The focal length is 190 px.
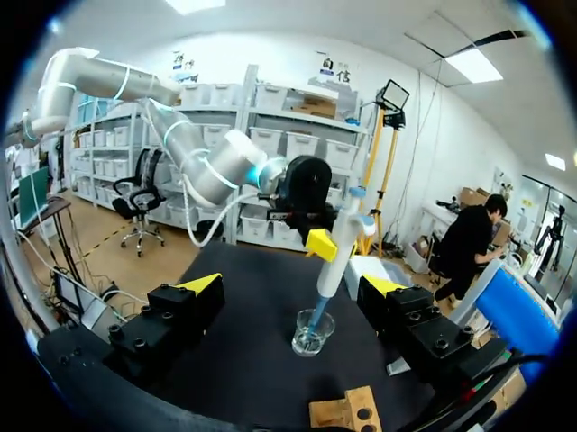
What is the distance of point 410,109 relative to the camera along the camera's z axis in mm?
1854

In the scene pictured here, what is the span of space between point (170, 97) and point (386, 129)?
7.342 ft

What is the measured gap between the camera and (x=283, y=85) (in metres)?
1.433

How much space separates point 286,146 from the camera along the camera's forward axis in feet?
5.612

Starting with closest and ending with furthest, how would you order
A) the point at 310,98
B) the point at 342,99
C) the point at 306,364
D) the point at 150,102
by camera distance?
the point at 306,364
the point at 150,102
the point at 310,98
the point at 342,99

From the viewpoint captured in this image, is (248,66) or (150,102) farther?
(248,66)

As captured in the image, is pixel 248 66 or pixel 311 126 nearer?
pixel 248 66

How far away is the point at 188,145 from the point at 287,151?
51.17 inches

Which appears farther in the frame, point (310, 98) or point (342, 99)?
point (342, 99)

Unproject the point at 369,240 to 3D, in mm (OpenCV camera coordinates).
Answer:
(809, 321, 1877)

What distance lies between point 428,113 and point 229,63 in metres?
2.676

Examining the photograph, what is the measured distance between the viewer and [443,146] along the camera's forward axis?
1.999 metres

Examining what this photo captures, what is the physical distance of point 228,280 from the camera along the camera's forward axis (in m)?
0.446

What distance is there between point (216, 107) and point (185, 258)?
1.426m

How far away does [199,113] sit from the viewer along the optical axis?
5.964ft

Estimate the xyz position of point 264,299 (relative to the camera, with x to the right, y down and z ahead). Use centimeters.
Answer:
(-6.6, 21.0, 41.2)

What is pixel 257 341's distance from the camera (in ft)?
0.972

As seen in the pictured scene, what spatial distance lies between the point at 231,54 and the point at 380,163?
2303mm

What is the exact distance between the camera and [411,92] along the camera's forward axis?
1773 mm

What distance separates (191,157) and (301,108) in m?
1.545

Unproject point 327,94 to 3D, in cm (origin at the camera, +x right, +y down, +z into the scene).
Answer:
(32.3, -106.7, 149.0)

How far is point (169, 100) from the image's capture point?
1.408 feet

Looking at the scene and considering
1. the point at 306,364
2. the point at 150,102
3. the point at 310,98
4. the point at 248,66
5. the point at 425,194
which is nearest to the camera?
the point at 306,364
